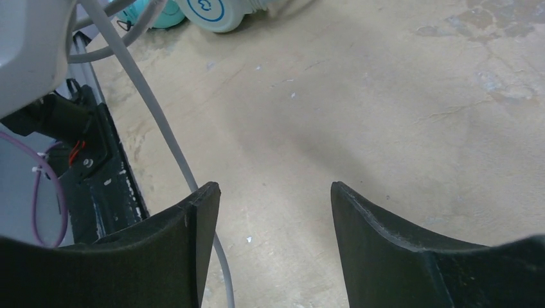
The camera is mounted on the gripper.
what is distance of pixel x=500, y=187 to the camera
21.0 cm
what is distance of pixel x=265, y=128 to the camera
32.0 cm
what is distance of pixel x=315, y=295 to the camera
23.9 cm
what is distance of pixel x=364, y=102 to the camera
28.0 cm
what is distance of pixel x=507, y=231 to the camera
20.0 cm
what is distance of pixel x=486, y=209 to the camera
20.9 cm
